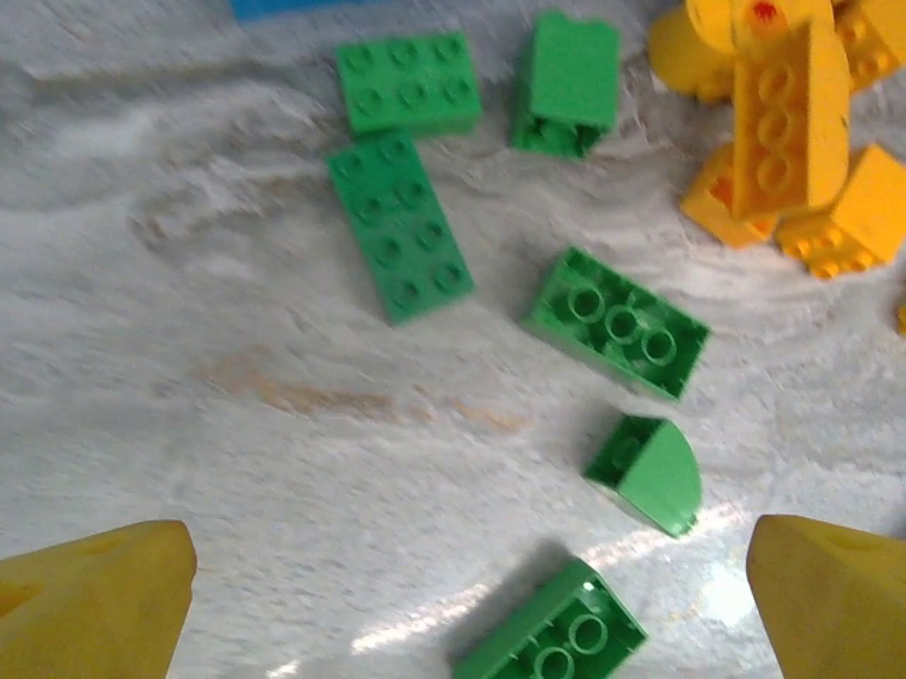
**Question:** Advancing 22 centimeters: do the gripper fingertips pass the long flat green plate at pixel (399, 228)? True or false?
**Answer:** True.

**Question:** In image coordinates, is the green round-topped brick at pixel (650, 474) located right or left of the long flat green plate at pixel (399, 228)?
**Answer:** Right.

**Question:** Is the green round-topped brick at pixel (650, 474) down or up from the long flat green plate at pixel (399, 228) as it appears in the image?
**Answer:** Down.

